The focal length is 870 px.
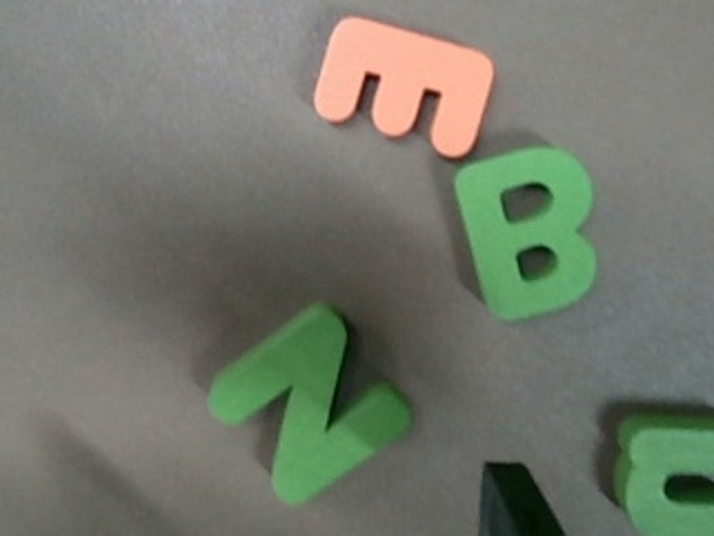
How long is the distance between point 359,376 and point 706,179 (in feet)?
0.260

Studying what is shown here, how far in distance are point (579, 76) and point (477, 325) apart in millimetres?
53

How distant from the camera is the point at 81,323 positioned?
0.578 ft

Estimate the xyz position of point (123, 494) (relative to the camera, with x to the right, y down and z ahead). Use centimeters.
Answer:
(-4.9, 4.7, 18.3)

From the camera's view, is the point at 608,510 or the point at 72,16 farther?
the point at 608,510

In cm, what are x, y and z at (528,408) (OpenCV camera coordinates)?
(3.4, 2.8, 18.2)

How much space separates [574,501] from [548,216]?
0.198ft

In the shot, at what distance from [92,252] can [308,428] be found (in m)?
0.056

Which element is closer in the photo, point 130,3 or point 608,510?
point 130,3

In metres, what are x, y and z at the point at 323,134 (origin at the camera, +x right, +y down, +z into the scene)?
(-0.007, -0.027, 0.171)

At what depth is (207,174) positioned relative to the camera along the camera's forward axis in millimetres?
171

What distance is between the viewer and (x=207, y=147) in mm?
170

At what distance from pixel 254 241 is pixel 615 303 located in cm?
7.3

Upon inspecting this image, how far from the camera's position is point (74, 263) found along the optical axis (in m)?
0.174

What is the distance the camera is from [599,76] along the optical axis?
0.558 feet

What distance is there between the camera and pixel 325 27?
6.57 inches

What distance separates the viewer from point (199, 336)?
0.177 m

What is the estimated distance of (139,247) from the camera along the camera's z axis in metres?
0.174

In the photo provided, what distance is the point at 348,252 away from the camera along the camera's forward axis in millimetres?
175

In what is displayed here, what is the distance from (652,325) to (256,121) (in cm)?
8.9
